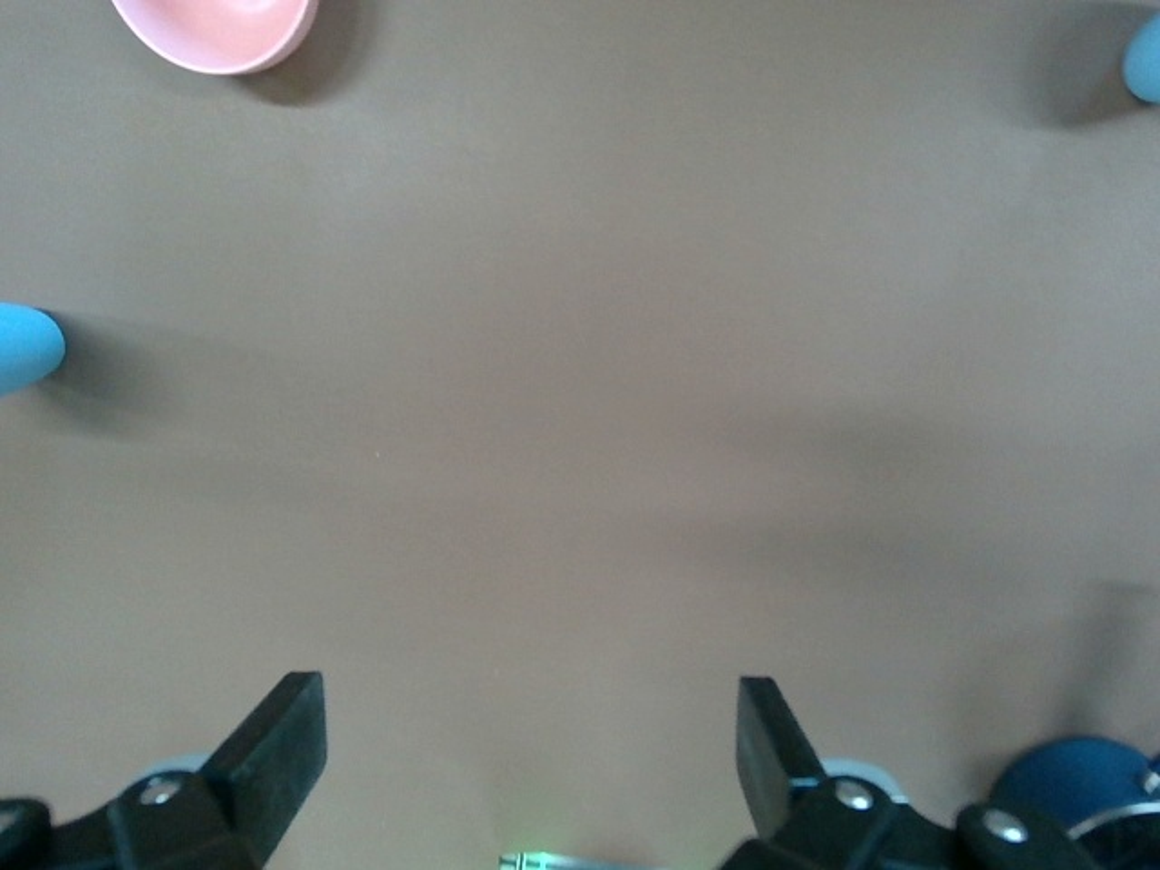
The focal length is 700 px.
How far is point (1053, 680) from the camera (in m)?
0.61
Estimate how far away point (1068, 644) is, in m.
0.59
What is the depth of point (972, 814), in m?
0.10
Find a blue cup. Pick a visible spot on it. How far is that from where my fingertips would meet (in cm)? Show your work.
Where the fingertips would meet: pixel (538, 693), depth ≈ 16.4 cm
Blue cup: pixel (29, 334), depth ≈ 51.8 cm
Forward = object depth - fingertip depth = 51.8 - 16.4 = 35.4 cm
Right of the fingertips ≈ -40.3 cm
Down from the fingertips ≈ -13.7 cm
Total distance = sqrt(forward^2 + right^2 + down^2) = sqrt(35.4^2 + (-40.3)^2 + (-13.7)^2) = 55.4 cm
